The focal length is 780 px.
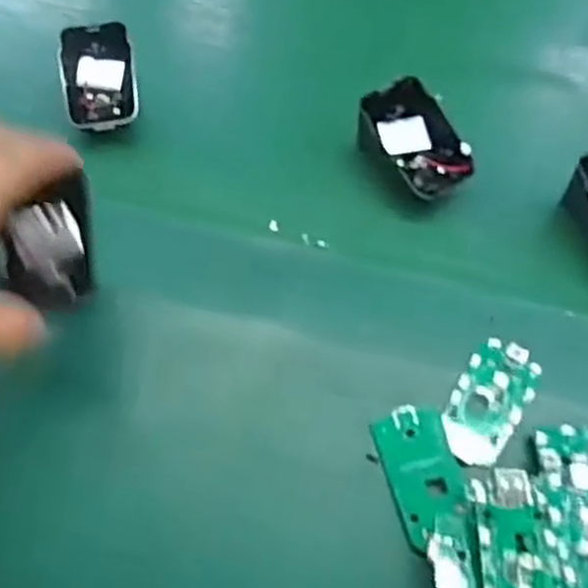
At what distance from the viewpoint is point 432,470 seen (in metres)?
0.384

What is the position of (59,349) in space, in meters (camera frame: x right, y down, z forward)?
(-0.124, 0.029, 0.408)

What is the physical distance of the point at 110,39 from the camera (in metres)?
0.461

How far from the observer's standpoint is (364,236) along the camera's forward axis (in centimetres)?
45.2

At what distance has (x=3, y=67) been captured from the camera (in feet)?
1.625

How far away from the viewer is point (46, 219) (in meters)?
0.352

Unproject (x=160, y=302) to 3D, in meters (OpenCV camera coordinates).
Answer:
(-0.073, 0.004, 0.420)

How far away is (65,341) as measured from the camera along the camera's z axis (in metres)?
0.409

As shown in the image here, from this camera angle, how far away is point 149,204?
442 mm

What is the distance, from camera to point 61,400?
41.0 cm

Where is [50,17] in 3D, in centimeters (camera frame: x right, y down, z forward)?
(-17.1, -19.4, 51.6)

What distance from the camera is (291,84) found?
2.463ft
